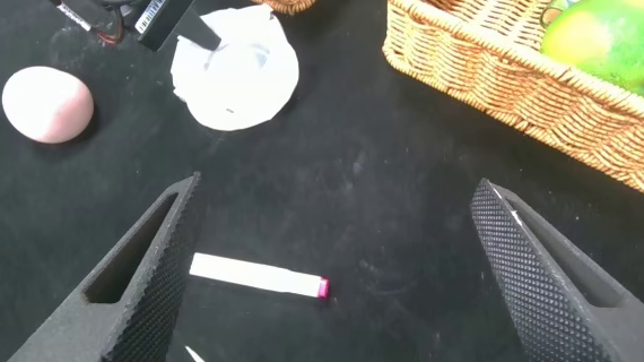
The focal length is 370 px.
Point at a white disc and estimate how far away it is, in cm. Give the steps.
Pixel: (235, 71)
Edges: (172, 80), (296, 58)
Size in pixels = √((296 − 172)² + (80 − 58)²) = 126 px
Real size ≈ 10.5 cm
Distance = focal length × real size ÷ size in pixels = 370 × 10.5 ÷ 126 = 30.8 cm
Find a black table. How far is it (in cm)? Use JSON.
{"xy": [405, 204], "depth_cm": 26.3}
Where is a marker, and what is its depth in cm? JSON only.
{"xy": [255, 275], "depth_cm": 25.9}
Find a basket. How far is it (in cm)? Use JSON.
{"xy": [495, 91], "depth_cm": 24.7}
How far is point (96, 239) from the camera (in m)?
0.304
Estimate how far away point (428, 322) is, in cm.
23.6
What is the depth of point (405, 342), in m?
0.235
